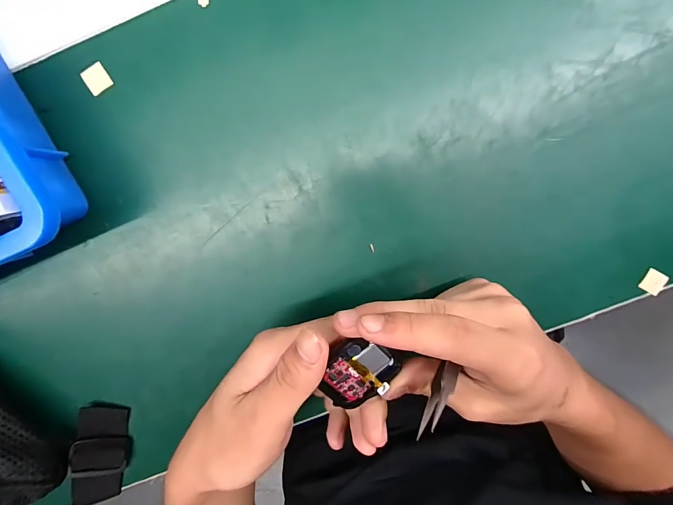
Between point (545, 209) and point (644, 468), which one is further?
point (644, 468)

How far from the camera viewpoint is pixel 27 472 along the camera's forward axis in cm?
24.7

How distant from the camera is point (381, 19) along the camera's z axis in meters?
0.231

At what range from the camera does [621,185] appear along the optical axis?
0.817 ft

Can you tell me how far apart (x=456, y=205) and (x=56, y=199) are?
0.243 meters

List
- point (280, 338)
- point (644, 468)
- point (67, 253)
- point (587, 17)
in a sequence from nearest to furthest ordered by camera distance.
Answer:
point (280, 338)
point (587, 17)
point (67, 253)
point (644, 468)

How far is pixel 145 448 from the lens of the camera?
29.1 centimetres

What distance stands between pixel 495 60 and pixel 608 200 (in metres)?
0.124

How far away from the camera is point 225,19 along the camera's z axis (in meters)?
0.232

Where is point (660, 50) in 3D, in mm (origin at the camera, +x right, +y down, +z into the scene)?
(208, -130, 233)

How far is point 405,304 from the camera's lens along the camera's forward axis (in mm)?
190

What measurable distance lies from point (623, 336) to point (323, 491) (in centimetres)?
110.9

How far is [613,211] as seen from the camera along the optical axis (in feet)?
0.831

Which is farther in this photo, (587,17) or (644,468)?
(644,468)

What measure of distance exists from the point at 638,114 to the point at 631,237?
0.270 ft

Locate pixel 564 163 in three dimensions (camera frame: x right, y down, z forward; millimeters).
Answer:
(154, -60, 246)

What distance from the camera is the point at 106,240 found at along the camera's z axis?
25.7 cm

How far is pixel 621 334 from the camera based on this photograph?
107.1 cm

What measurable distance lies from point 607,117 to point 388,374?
0.718 ft

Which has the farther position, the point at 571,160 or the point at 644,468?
the point at 644,468

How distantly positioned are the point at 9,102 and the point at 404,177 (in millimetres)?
243

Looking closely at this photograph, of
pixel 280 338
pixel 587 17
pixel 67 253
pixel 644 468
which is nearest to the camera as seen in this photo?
pixel 280 338

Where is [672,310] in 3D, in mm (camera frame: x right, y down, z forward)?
(960, 165, 1035)
